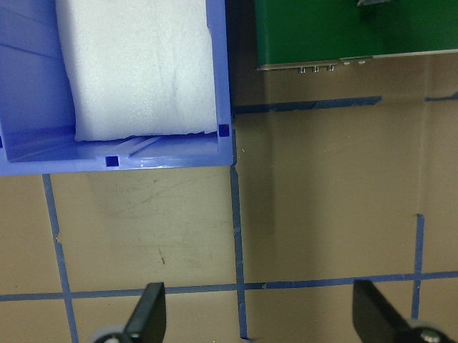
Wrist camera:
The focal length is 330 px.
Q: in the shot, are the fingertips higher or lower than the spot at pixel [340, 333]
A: Higher.
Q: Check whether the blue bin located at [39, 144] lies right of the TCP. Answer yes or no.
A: No.
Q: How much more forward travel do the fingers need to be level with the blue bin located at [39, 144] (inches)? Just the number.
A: 6.7
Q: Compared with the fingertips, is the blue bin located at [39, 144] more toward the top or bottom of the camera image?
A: Top.
